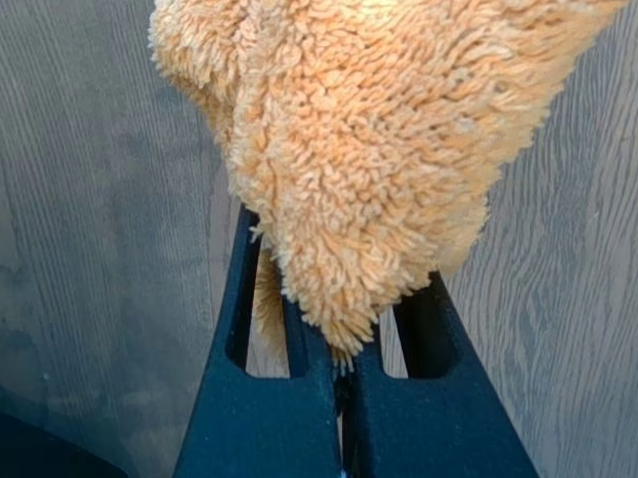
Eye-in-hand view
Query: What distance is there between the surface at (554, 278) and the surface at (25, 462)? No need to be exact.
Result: ~403mm
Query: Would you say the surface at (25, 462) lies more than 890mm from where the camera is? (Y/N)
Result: N
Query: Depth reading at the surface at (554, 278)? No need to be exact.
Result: ~495mm
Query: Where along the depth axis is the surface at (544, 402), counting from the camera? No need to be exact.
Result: ~553mm
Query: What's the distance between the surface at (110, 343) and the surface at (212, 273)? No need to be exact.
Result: ~98mm
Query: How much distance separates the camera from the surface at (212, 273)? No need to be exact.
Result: ~475mm
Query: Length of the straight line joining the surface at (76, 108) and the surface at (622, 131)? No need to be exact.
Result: ~349mm
